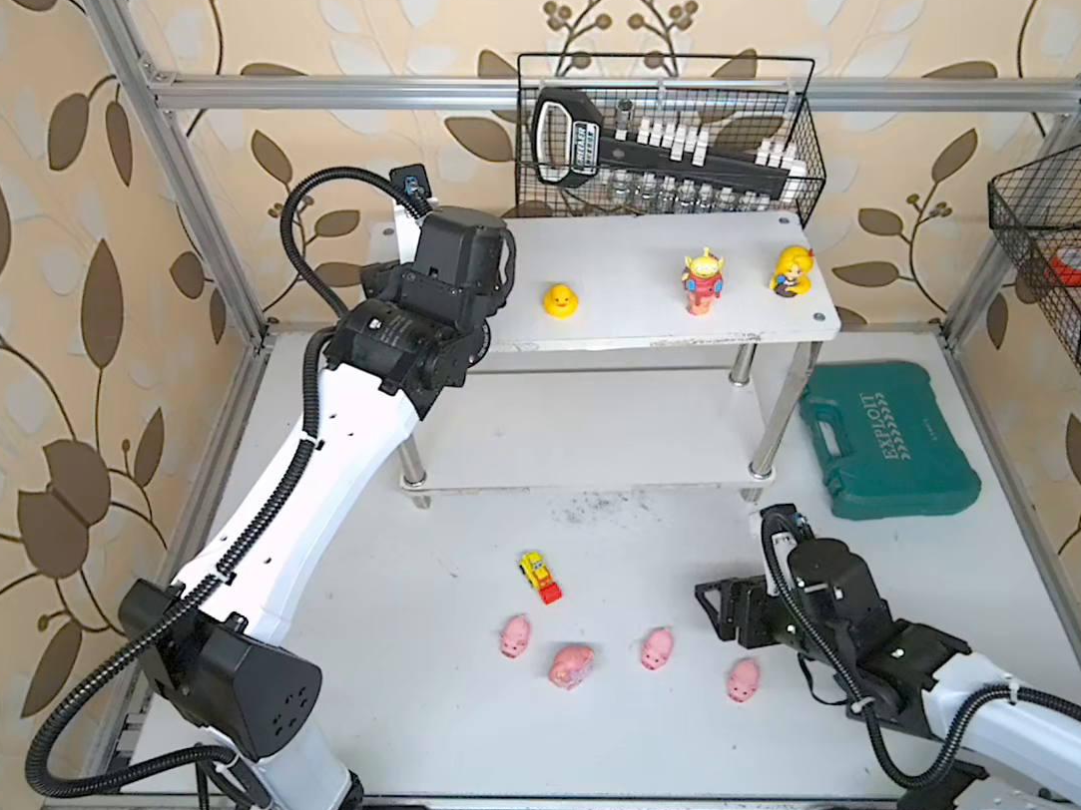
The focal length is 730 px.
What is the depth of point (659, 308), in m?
0.765
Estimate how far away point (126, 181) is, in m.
0.922
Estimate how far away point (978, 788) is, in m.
0.643
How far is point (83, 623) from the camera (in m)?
0.842
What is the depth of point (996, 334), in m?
1.164
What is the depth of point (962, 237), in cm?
111.6
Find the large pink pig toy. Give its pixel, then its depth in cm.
(567, 666), 82.4 cm
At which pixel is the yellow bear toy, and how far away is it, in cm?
(789, 276), 76.1 cm
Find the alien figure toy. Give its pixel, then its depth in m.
(703, 283), 0.716 m
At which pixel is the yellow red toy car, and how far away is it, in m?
(536, 567), 0.929 m
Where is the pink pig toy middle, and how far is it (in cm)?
(656, 650), 86.2 cm
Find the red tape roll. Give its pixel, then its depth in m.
(1075, 265), 0.815 m
